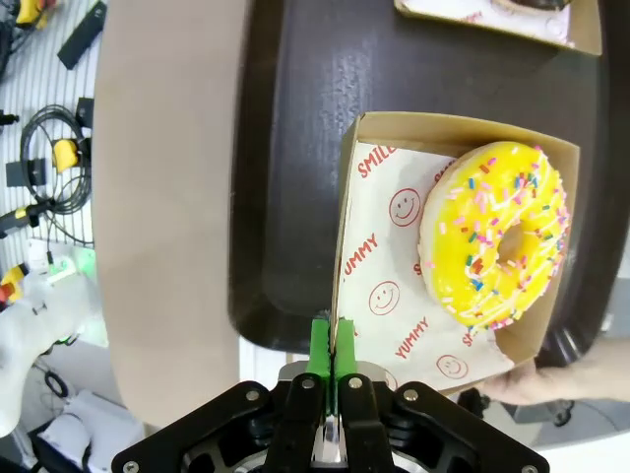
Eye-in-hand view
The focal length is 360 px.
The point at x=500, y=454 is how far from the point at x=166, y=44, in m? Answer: Somewhere around 0.523 m.
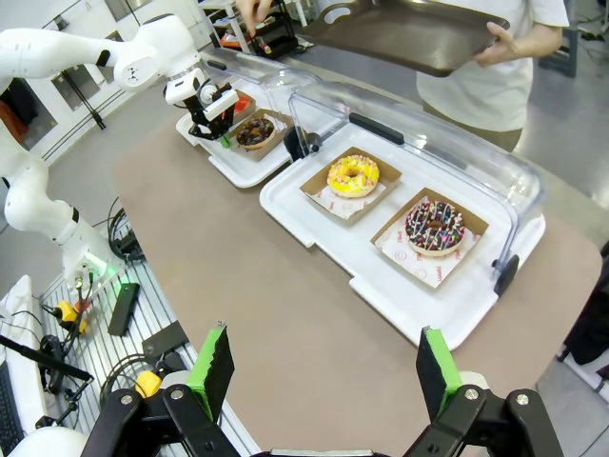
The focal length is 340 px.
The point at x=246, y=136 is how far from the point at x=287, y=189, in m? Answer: Somewhere around 0.215 m.
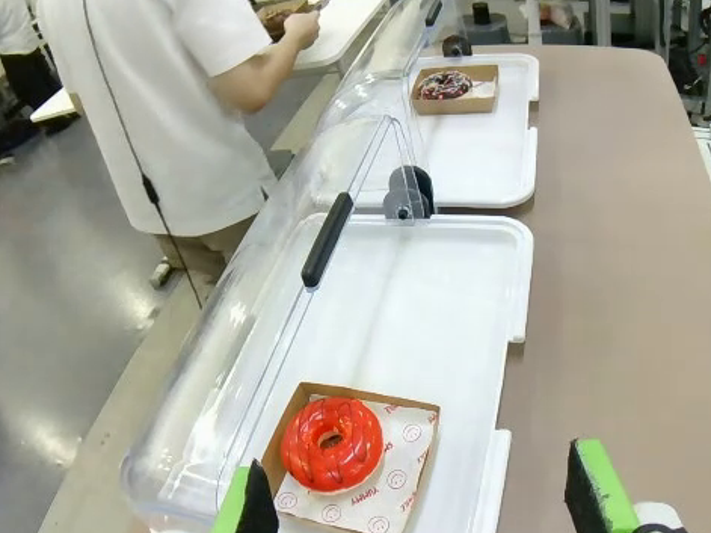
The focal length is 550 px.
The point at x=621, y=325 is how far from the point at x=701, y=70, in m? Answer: Somewhere around 2.460 m.
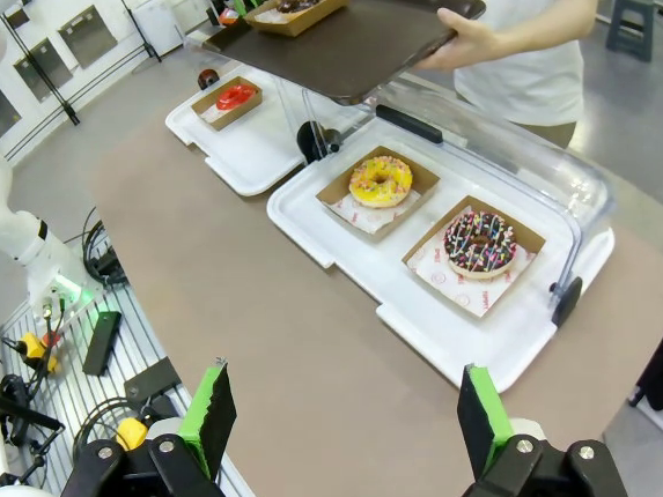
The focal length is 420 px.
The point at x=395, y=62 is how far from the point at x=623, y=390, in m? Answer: Somewhere around 0.473 m.
